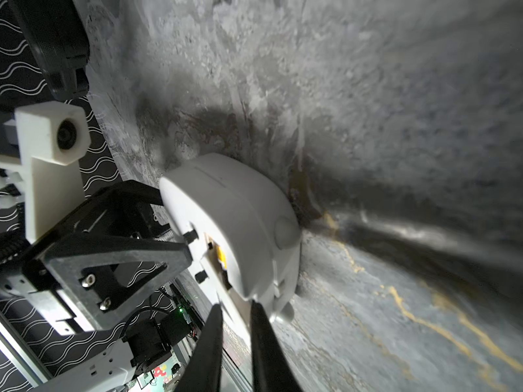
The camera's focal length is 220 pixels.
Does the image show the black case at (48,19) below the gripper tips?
no
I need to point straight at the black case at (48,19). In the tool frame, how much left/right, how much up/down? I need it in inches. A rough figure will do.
10in to the left, 6in up
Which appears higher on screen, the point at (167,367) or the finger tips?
the finger tips
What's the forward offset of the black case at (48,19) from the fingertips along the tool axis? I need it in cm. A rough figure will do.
28cm
